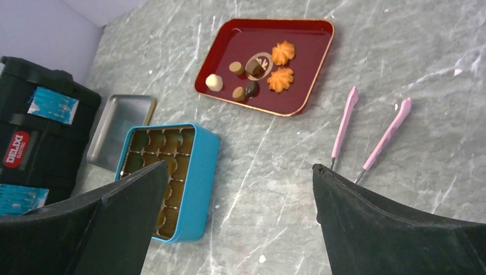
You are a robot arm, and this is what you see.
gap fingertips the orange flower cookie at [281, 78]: 28cm
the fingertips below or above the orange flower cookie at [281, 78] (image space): below
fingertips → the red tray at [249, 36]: 40cm
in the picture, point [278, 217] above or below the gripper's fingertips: below
